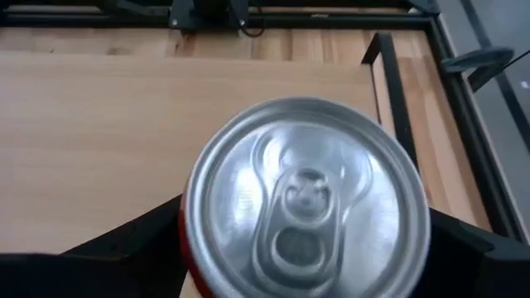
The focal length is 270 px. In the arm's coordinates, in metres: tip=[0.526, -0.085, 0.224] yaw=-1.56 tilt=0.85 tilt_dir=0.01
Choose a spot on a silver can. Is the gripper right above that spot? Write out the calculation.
Silver can: pixel (308, 223)
Spot straight below the gripper: (287, 196)
Offset right in the picture: about 0.000 m
Offset up in the picture: about -0.020 m
Picture right, in the arm's axes = (cos(yaw), sin(yaw)) = (cos(-1.56), sin(-1.56)) = (0.011, -1.000)
Picture up, in the arm's axes = (-sin(yaw), cos(yaw)) = (1.000, 0.011)
Move = offset right * picture right + offset up * picture up = 0.000 * (0.011, -1.000) + (-0.020) * (1.000, 0.011) = (-0.020, 0.000) m
Goal = tip + move = (0.526, -0.085) + (-0.020, 0.000) = (0.506, -0.085) m
Length of the move = sqrt((-0.020)^2 + 0.000^2) = 0.02000 m
Lined up (within 0.02 m)? 0.02000 >= 0.02, so no
